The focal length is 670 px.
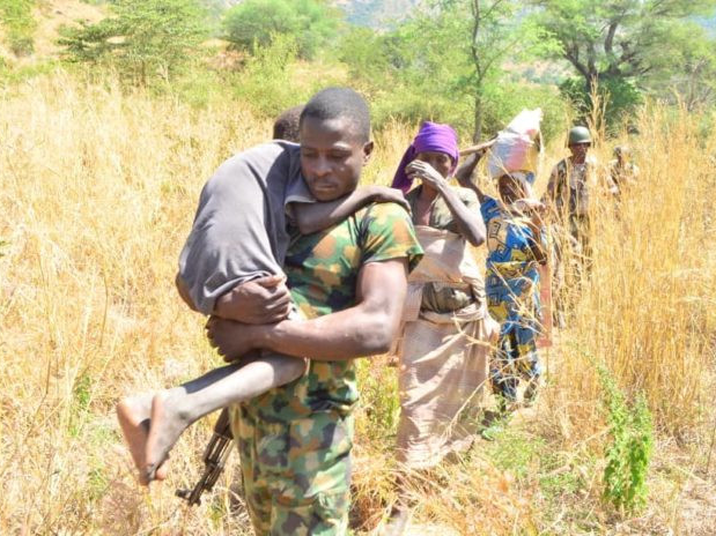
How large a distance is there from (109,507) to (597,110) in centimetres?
290

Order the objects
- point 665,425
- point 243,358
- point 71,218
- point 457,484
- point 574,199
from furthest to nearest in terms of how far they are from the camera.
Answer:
point 574,199
point 71,218
point 665,425
point 457,484
point 243,358

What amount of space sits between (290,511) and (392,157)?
18.2 feet

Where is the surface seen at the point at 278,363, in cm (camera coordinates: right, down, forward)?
(-16, 19, 136)

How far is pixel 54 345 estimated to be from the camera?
223cm

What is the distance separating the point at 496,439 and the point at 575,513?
1.68 feet

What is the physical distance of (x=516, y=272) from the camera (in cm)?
357

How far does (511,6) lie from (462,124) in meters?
2.10

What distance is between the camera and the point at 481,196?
12.1 ft

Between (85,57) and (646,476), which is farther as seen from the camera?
(85,57)

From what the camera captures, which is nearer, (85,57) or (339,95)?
(339,95)

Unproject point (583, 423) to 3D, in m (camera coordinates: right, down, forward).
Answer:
(0.95, 0.65, 2.81)

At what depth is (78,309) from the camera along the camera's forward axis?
2.75 metres

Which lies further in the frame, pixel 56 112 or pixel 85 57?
pixel 85 57

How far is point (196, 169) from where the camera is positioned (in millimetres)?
5080

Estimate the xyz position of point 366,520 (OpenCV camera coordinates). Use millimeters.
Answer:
(31, 976, 2584)

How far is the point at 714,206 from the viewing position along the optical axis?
4.01 metres

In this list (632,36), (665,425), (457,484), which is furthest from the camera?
(632,36)

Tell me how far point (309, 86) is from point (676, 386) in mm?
10553

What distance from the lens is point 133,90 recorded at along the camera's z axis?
703 centimetres

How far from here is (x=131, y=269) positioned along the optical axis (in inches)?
153

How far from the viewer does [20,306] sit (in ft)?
9.43

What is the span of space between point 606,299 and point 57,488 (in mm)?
2320
